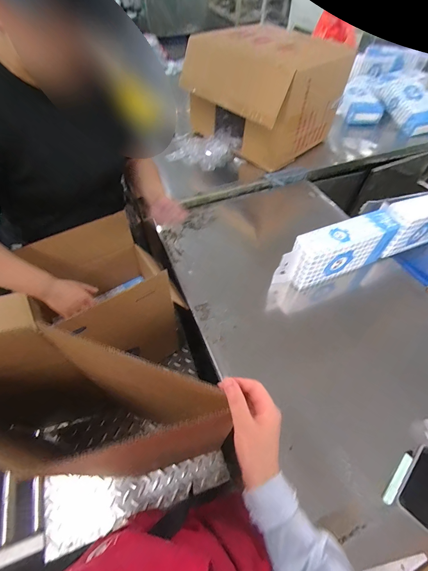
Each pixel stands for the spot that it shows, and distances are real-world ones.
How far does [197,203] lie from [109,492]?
1.000 metres

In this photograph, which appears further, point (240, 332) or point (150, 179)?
point (150, 179)

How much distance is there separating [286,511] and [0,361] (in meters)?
0.464

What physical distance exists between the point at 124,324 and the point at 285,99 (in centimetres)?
97.2

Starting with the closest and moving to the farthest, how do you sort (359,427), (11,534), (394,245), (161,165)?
(359,427)
(11,534)
(394,245)
(161,165)

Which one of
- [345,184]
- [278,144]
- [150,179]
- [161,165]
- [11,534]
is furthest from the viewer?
[345,184]

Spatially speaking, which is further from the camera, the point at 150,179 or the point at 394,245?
the point at 150,179

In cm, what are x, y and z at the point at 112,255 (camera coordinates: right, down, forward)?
(-32.4, -9.7, 86.4)

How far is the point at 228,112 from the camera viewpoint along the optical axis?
1320 mm

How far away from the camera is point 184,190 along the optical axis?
1309mm

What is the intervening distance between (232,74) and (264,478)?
1513mm

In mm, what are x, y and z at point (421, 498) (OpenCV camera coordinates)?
(421, 432, 548)

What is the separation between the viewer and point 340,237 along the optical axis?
0.791 m

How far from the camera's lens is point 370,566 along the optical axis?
0.495m

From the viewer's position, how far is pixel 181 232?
1.022m

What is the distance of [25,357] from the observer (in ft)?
1.515

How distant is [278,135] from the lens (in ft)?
3.600

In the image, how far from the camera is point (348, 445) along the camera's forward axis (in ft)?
1.981

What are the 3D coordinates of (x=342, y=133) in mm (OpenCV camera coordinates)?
(765, -905, 1613)

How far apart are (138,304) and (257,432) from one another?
0.435 m

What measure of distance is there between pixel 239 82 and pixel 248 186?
0.523 m

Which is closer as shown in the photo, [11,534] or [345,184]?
[11,534]

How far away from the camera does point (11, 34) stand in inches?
20.70
